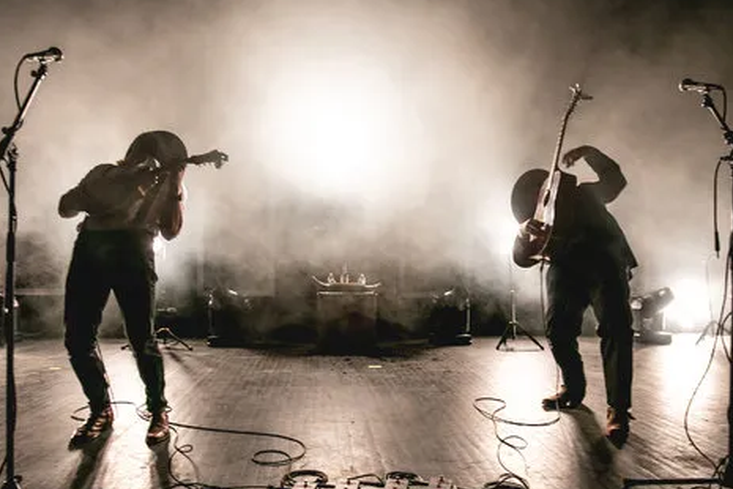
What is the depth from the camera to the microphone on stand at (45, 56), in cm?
218.2
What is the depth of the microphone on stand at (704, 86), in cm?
241.1
